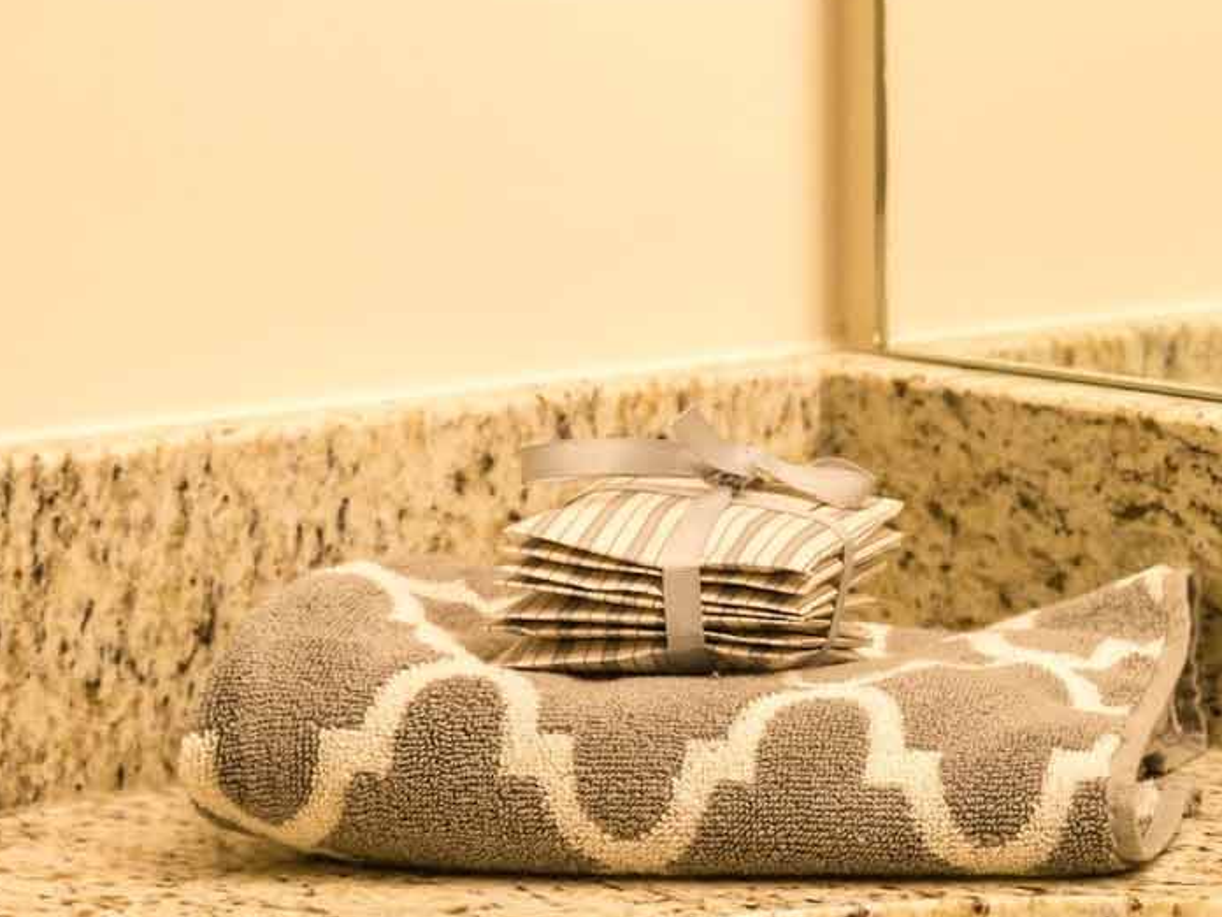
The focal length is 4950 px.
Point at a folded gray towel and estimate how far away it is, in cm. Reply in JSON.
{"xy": [699, 756], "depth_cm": 143.1}
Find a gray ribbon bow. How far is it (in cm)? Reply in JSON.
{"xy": [706, 508], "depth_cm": 150.0}
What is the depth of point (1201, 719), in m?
1.582
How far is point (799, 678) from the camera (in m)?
1.475
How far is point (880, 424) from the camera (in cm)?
170.1
